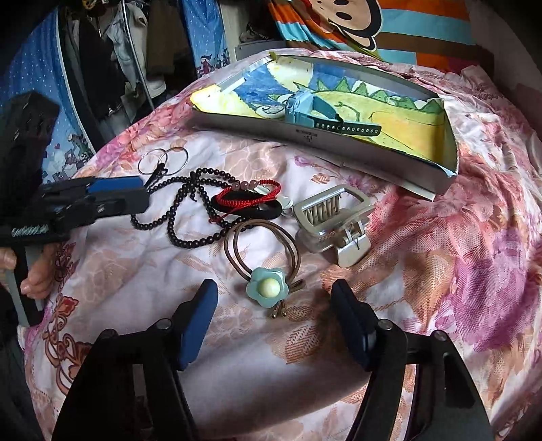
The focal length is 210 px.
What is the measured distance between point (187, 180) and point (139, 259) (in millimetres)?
96

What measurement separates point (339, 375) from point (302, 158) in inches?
7.62

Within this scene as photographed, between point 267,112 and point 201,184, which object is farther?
point 267,112

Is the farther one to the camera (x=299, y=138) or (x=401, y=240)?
(x=299, y=138)

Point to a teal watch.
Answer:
[312, 112]

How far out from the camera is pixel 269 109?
27.0 centimetres

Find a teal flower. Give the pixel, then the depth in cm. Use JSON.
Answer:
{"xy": [267, 291], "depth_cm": 11.2}

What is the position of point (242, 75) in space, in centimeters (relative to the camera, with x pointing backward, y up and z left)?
(-30.9, 28.6, 5.5)

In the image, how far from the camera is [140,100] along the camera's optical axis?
967 millimetres

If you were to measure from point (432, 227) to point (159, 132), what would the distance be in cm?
41.1

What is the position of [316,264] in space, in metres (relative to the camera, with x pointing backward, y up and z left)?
(-0.153, -0.027, -0.033)

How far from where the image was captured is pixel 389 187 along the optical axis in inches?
7.29

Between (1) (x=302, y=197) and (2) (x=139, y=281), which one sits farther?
(1) (x=302, y=197)

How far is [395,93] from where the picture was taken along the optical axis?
0.863 feet

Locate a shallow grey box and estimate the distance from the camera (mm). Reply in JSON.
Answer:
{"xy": [305, 130], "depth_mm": 196}

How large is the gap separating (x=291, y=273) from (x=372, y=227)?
0.09 m

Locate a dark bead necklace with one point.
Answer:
(200,244)

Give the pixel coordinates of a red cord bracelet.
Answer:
(250, 196)

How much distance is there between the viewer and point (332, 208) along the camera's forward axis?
169 mm

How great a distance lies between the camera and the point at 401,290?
9.7 centimetres

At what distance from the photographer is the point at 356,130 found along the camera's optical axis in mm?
201

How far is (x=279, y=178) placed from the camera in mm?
198
